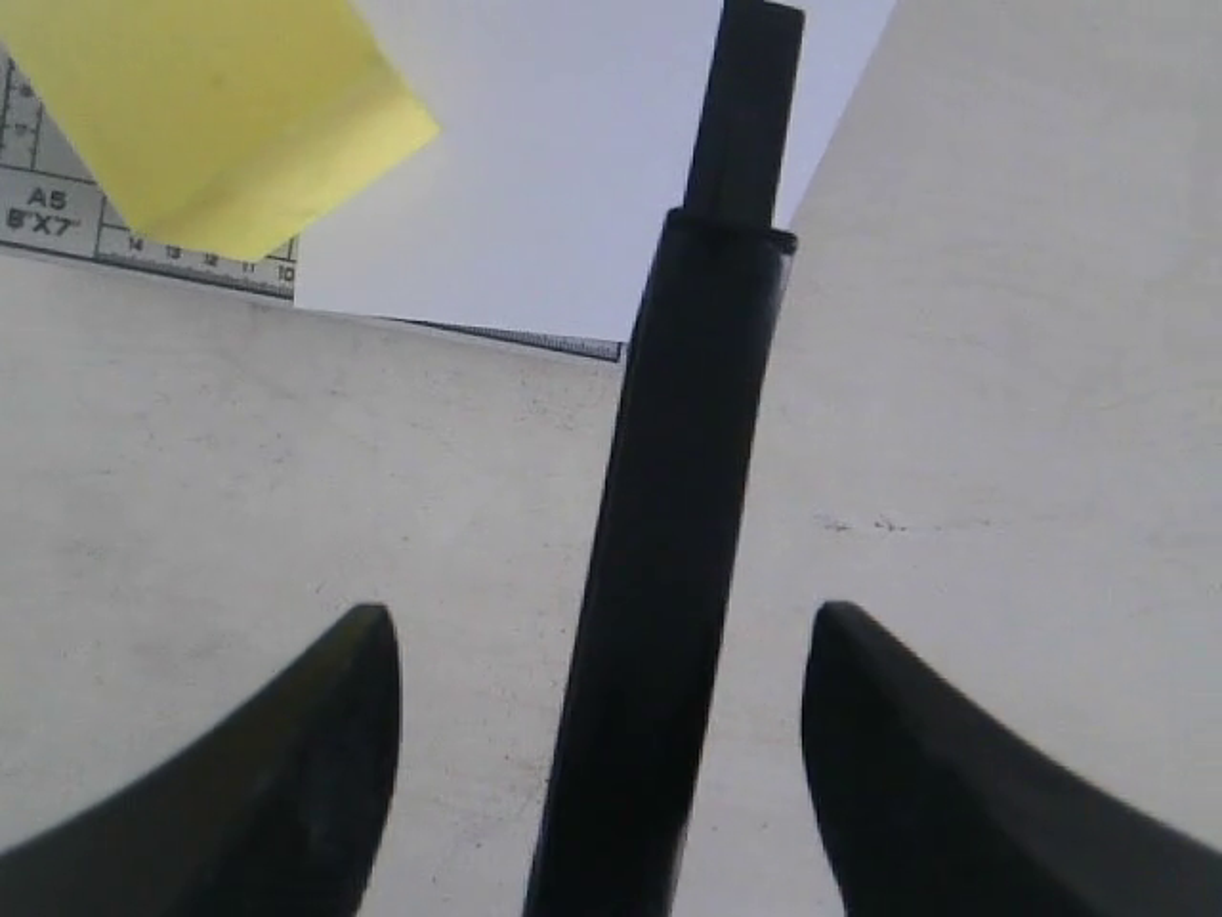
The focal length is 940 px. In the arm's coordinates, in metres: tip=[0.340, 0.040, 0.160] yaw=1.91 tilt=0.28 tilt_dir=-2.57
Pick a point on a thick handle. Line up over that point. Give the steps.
Thick handle: at (678, 537)
Where the gripper would land: (603, 669)
Gap right in the image ≈ 0.009 m
Gap up in the image ≈ 0.021 m
Image right, in the arm's axes = (cos(yaw), sin(yaw)) = (cos(1.91), sin(1.91)) = (-0.333, 0.943)
Image up, in the arm's axes = (-sin(yaw), cos(yaw)) = (-0.943, -0.333)
Move = gap right × image right + gap up × image up = 0.009 × (-0.333, 0.943) + 0.021 × (-0.943, -0.333) = (-0.023, 0.001) m
Goal = tip + move = (0.340, 0.040) + (-0.023, 0.001) = (0.317, 0.041) m
Length of the move = √((-0.023)² + 0.001²) = 0.023 m
Lined up already (within 0.02 m)? 0.023 ≥ 0.02, so no
